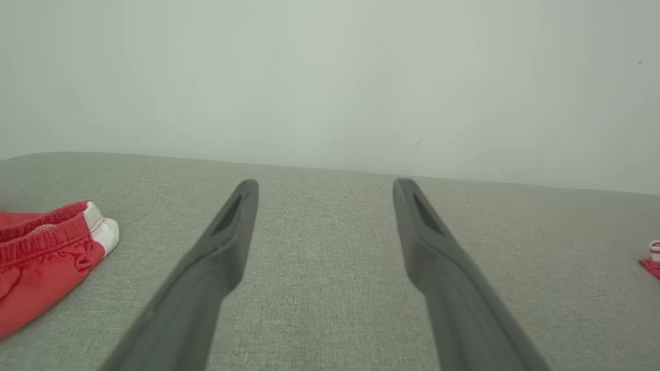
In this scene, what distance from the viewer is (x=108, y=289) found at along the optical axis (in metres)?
0.226

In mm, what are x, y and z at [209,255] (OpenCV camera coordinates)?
(-28, 16, 77)

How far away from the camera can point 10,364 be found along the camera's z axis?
0.175m

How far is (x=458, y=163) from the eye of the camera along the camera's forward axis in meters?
0.650

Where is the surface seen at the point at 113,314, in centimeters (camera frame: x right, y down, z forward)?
(-14.0, 8.4, 21.0)

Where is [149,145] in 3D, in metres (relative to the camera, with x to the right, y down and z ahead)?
(-0.314, -0.071, 0.570)

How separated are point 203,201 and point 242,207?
0.263 m

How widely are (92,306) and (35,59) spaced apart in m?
0.497

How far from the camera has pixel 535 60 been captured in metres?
0.578

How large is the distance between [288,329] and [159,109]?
47.1cm

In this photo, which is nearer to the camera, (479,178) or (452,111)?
(452,111)

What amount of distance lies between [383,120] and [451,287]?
1.797 ft

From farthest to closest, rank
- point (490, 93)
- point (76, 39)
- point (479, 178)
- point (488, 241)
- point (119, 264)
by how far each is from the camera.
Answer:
point (479, 178)
point (490, 93)
point (76, 39)
point (488, 241)
point (119, 264)

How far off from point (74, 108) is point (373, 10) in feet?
1.674

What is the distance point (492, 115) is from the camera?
0.614 meters

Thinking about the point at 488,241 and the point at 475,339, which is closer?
the point at 475,339

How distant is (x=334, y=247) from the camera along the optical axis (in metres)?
0.295

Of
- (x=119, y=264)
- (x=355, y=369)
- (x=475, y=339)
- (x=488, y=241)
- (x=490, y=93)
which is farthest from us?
(x=490, y=93)

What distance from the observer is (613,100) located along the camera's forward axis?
62.7 centimetres

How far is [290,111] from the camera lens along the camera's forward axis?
0.571m

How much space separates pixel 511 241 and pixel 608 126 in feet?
1.657

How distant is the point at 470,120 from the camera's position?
2.014 ft

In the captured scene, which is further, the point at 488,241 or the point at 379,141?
the point at 379,141
